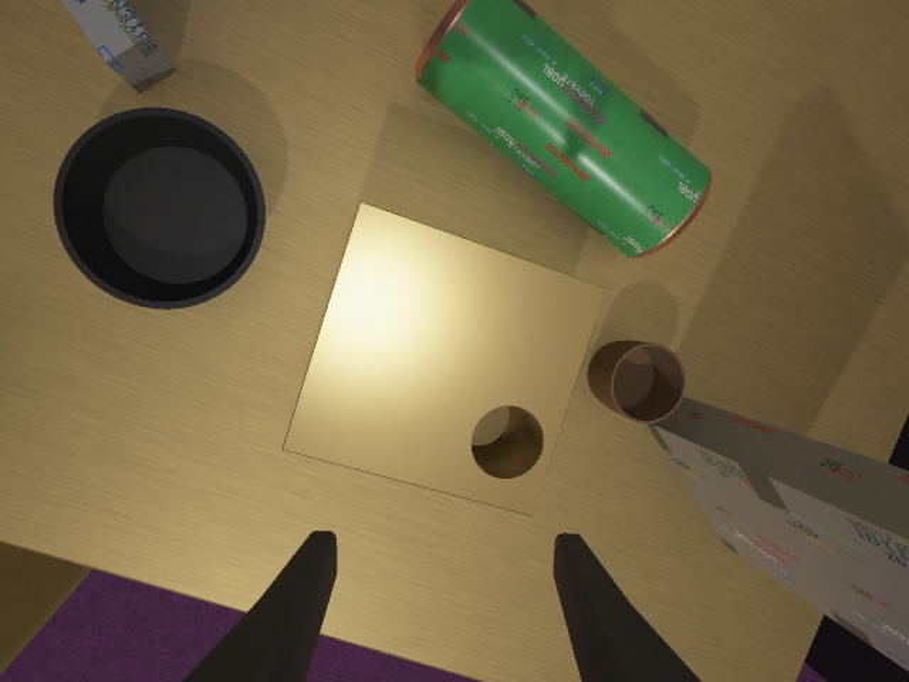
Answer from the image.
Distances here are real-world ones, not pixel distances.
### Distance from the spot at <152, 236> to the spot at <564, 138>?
18.1 centimetres.

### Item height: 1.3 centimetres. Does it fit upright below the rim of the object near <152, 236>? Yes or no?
Yes.

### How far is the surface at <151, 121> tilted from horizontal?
73°.

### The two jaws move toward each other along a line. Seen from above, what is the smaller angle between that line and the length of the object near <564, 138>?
36°.

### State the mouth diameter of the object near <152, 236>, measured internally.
7.4 centimetres.

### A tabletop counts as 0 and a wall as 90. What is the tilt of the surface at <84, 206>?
70°.

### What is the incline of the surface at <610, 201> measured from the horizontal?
48°.

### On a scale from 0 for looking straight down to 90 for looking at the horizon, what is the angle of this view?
11°.

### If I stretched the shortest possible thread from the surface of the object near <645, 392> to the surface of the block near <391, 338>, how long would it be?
2.5 centimetres.

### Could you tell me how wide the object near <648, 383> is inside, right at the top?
3.5 centimetres.

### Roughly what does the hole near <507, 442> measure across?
3.1 centimetres.

